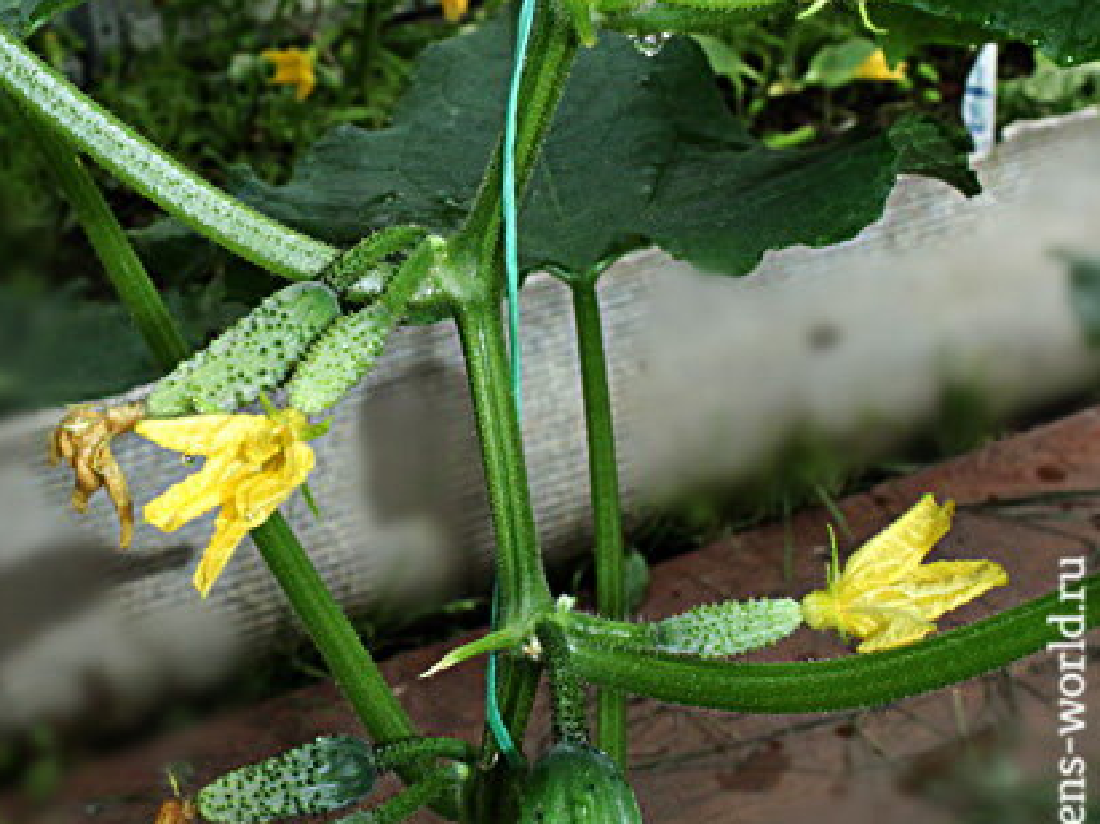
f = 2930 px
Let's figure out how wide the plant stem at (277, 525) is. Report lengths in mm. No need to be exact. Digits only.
7
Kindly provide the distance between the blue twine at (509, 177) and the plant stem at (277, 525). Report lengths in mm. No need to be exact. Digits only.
133
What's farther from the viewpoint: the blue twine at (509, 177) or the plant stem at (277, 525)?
plant stem
